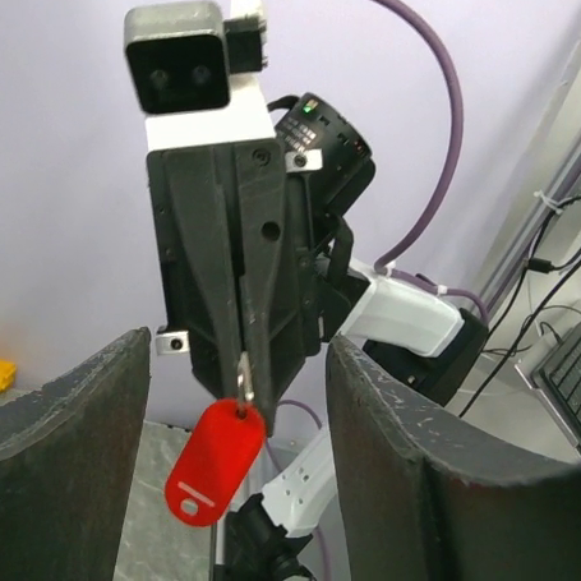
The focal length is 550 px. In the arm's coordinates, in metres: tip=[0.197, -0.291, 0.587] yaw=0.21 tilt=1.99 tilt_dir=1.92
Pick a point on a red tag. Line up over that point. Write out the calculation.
Red tag: at (225, 443)
Going straight down, the gripper lands at: (180, 500)
Error right in the image ≈ 0.009 m
Error up in the image ≈ 0.008 m
Image right, in the arm's axes = (cos(yaw), sin(yaw)) = (cos(0.21), sin(0.21)) = (0.978, 0.208)
Image up, in the arm's axes = (-sin(yaw), cos(yaw)) = (-0.208, 0.978)
Move = error right × image right + error up × image up = 0.009 × (0.978, 0.208) + 0.008 × (-0.208, 0.978) = (0.007, 0.010) m
Goal = tip + move = (0.197, -0.291) + (0.007, 0.010) = (0.204, -0.281) m
Length of the move = √(0.007² + 0.010²) = 0.012 m
Already lined up (within 0.02 m)? 0.012 < 0.02, so yes
